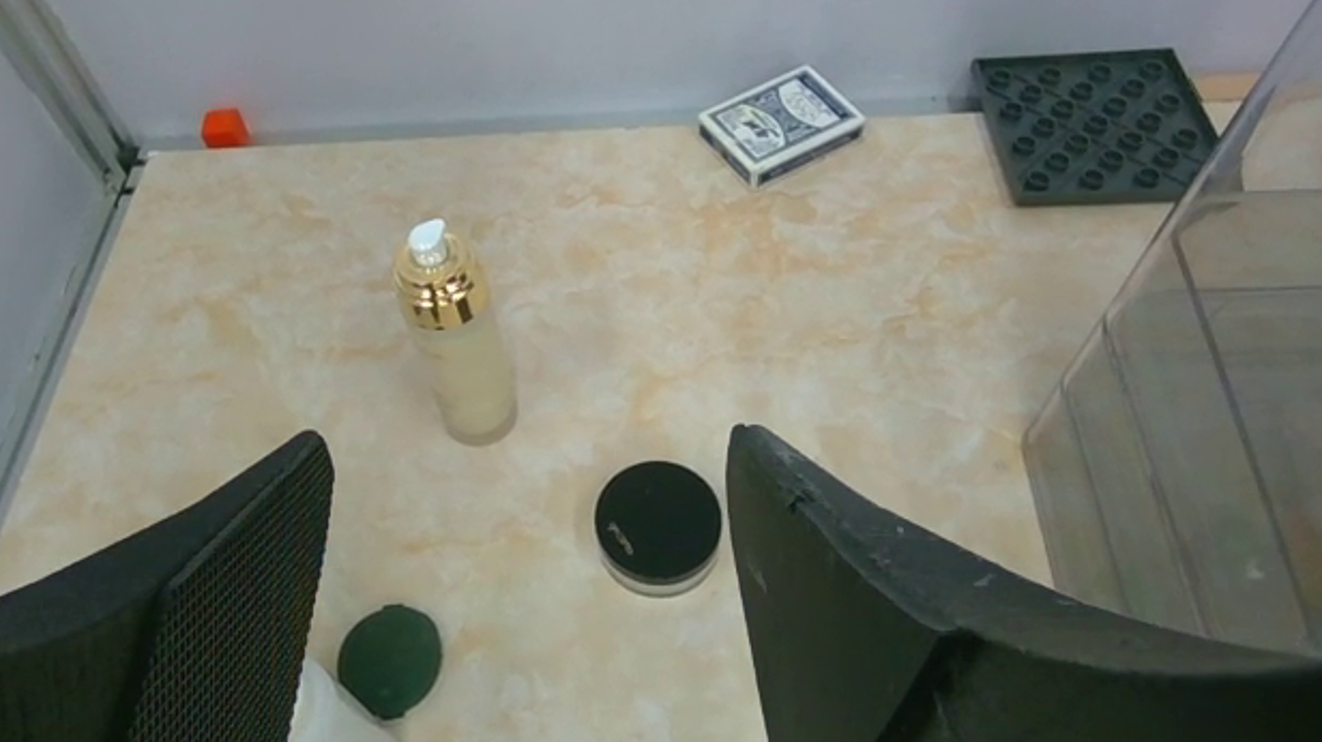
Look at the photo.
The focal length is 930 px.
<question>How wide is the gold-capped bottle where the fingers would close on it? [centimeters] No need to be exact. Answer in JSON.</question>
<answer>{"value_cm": 4}</answer>
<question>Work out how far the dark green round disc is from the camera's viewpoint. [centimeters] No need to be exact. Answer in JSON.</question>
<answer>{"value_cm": 45}</answer>
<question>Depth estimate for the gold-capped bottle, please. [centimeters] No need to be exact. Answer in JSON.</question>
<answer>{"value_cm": 42}</answer>
